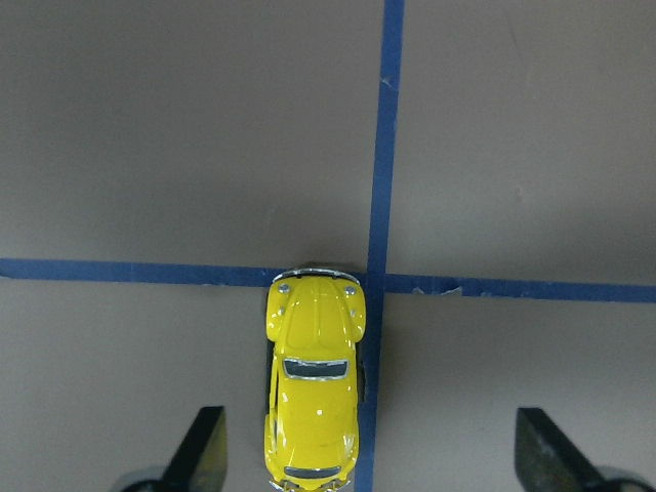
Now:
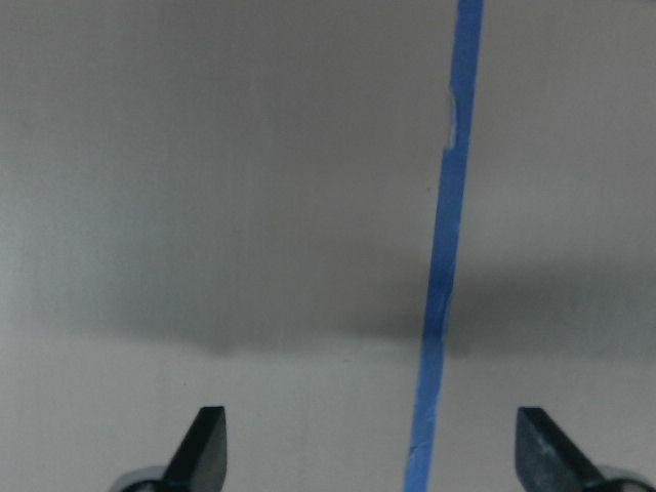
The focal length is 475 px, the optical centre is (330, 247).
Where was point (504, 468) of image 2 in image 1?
out of view
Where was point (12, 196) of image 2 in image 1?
[26, 452]
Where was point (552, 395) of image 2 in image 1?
out of view
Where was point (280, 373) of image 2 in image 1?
out of view
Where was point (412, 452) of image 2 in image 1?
out of view
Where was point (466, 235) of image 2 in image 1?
[379, 459]
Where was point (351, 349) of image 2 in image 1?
out of view
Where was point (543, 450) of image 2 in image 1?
on the gripper
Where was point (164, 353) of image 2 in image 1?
out of view
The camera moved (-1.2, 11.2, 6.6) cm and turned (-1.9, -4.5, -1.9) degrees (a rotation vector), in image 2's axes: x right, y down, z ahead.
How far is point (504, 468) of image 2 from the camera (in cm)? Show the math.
In image 1: out of view, so can't triangulate
Estimated depth ≈ 20.8 cm
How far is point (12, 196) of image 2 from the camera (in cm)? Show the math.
In image 1: (26, 452)
Lens distortion: small
Without the rotation = (26, 452) rotated by (1.9, 4.5, 1.9) degrees = (74, 416)
Parallax in y = 416 − 196 = 220 px
Pixels from centre = 416 − 247 = 169 px
Depth = (focal length × move down − pixels from centre × move ahead) / parallax = (475 × 11.2 − 169 × 6.6) / 220 = (5320 − 1115.4) / 220 = 4204.6 / 220 = 19.1 cm
